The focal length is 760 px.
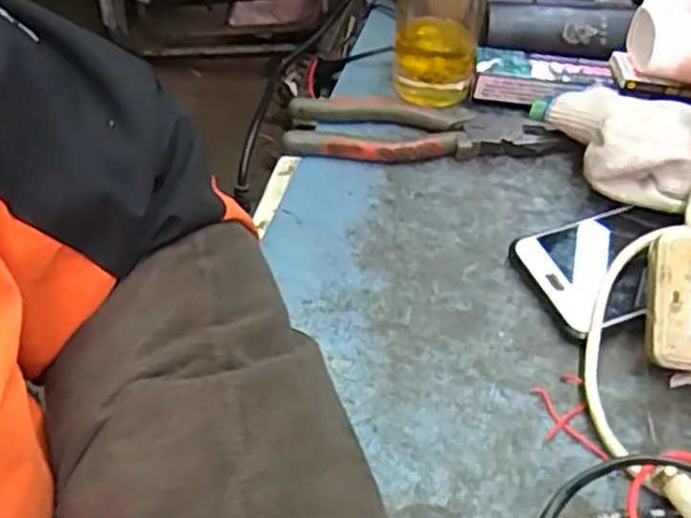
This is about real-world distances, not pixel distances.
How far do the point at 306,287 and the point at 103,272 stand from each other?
14.5cm

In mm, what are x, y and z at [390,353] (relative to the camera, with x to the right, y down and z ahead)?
(23, 49, 398)

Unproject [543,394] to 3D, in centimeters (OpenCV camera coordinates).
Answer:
(9.9, 6.8, 38.1)

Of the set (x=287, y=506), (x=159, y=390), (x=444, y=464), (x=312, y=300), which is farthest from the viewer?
(x=312, y=300)

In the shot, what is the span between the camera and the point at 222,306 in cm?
30.7

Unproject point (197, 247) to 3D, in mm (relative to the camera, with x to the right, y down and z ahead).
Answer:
(-62, -5, 322)

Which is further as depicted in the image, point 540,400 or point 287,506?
point 540,400

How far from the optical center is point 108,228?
29.4 cm

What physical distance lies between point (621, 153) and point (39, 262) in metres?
0.330

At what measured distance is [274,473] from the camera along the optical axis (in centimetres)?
24.7

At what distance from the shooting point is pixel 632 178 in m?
0.458

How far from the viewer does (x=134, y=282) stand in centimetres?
31.2

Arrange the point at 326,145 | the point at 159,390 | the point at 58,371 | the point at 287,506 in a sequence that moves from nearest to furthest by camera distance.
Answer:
the point at 287,506
the point at 159,390
the point at 58,371
the point at 326,145

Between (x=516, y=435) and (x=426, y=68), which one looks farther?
(x=426, y=68)

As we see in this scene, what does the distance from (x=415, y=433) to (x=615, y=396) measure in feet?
0.348

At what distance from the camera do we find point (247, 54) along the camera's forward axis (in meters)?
1.934

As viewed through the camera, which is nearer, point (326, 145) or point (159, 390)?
point (159, 390)

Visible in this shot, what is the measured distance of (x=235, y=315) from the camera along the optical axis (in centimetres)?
31.0

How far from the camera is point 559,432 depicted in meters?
0.367

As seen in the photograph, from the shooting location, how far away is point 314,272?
0.434 meters

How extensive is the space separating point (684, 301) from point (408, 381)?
5.58 inches

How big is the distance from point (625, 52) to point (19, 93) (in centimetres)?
43.2
